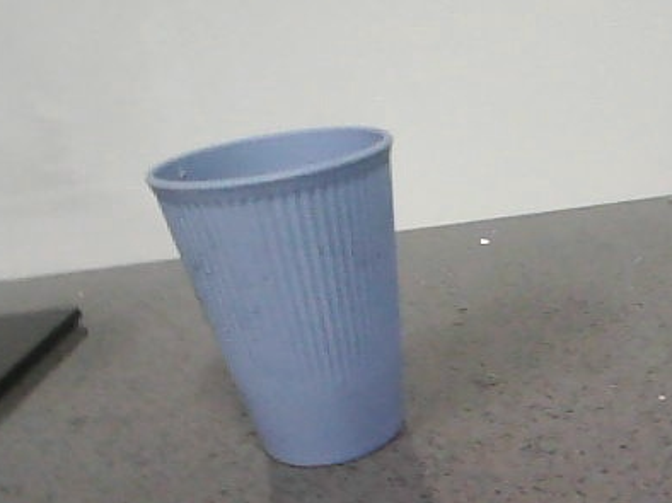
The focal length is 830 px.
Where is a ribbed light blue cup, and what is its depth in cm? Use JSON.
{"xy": [278, 217], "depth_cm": 25.2}
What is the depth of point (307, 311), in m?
0.269
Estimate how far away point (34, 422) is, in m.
0.375
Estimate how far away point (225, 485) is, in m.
0.302
